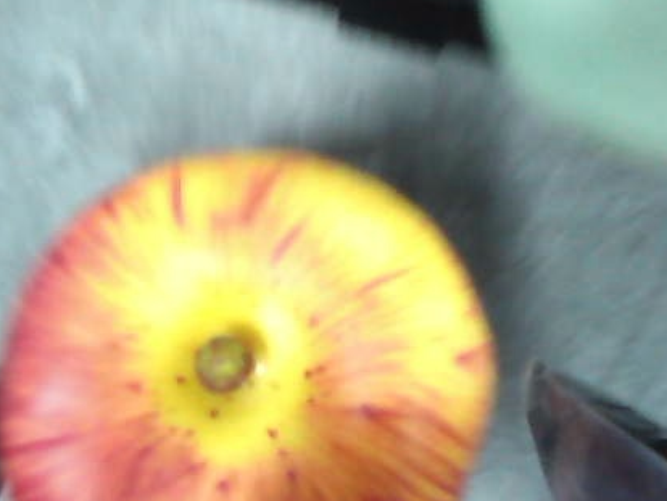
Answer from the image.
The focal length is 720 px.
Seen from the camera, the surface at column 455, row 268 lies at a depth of one hundred millimetres.
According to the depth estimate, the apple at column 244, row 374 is ninety-two millimetres from the camera.
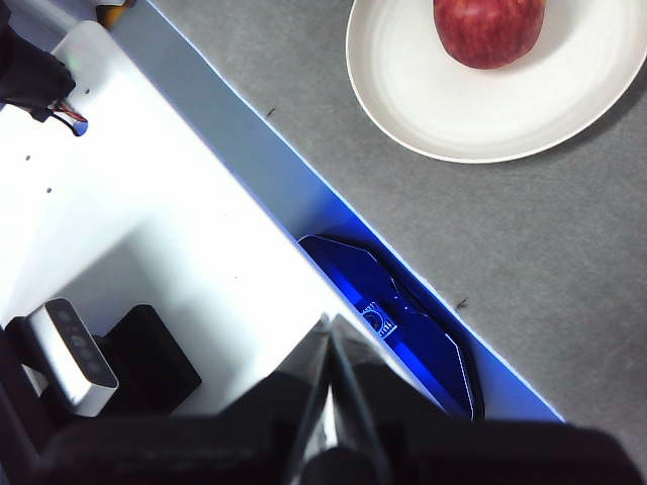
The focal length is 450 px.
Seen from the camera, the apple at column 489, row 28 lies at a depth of two hundred seventy-five millimetres.
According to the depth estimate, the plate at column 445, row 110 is three hundred thirty-two millimetres from the camera.
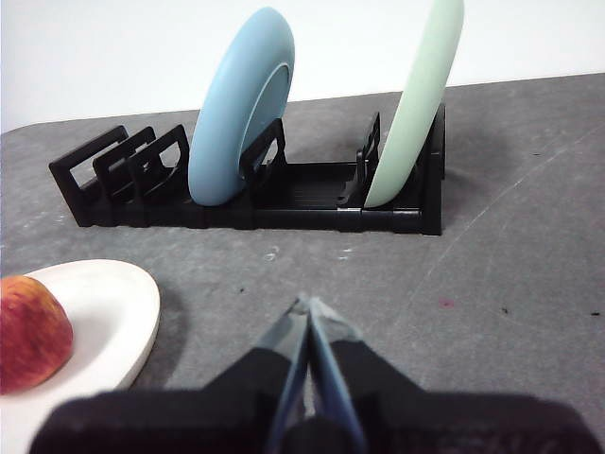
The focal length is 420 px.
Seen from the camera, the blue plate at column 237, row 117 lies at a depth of three hundred forty-eight millimetres.
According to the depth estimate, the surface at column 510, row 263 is three hundred twenty-one millimetres from the camera.
